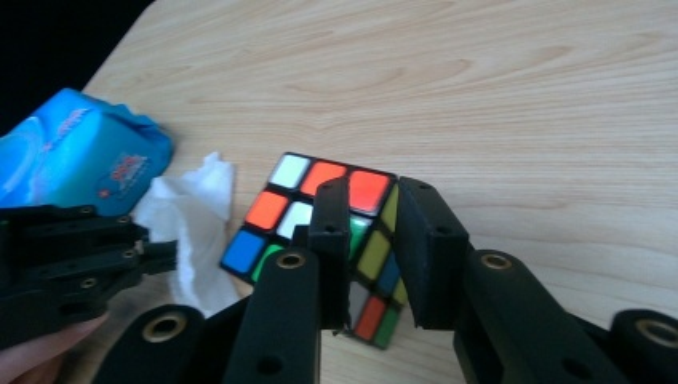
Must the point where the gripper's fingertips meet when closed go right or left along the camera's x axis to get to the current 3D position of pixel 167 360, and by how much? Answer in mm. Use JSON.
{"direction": "left", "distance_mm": 34}

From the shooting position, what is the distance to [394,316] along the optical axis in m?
0.142

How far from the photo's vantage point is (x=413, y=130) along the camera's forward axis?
0.656 ft

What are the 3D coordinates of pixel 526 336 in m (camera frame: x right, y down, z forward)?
(0.028, 0.022, 0.052)

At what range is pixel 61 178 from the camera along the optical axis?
0.777 feet

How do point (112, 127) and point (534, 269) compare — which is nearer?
point (534, 269)

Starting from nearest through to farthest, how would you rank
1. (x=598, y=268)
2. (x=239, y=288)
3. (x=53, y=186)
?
(x=598, y=268) → (x=239, y=288) → (x=53, y=186)

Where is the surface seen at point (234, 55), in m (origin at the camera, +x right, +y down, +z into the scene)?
(-0.104, -0.136, 0.345)

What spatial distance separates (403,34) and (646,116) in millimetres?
154

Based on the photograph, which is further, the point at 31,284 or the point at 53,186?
the point at 53,186

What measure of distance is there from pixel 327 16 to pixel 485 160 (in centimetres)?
21.1

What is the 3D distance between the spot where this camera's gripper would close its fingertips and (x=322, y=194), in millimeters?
26

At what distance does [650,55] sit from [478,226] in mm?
115

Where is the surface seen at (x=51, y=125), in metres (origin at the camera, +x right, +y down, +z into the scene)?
(-0.219, -0.050, 0.263)

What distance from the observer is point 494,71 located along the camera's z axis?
19.6cm

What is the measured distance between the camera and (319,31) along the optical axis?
300 millimetres

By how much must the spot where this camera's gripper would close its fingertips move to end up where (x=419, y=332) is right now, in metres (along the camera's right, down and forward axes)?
(0.025, 0.052, 0.032)

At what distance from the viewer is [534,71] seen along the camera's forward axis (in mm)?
185

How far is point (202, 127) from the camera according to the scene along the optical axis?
0.992 feet

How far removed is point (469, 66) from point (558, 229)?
0.112 m

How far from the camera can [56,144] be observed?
24.5cm

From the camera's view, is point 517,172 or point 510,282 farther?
point 517,172

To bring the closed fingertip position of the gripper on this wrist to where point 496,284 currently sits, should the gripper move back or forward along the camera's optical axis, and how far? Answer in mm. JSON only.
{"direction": "back", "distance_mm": 48}

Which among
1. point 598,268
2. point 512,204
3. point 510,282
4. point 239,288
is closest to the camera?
point 510,282

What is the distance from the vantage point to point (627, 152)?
0.476 feet

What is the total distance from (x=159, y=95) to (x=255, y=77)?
0.140 metres

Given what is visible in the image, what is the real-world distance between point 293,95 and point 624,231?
0.714ft
